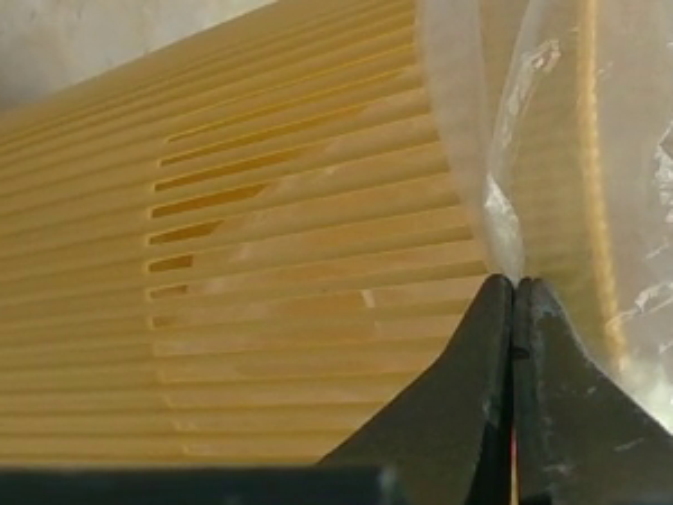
In this photo, of the point at (443,254) and the point at (97,375), the more distant one is the point at (97,375).
In terms of distance to the camera, between the point at (613,259) and the point at (427,355) the larger belongs to the point at (427,355).
The distance between the lens and the point at (319,221) is 17.3 cm.
The real-world distance between the point at (476,1) and the point at (613,259) is approximately 4.9 cm.
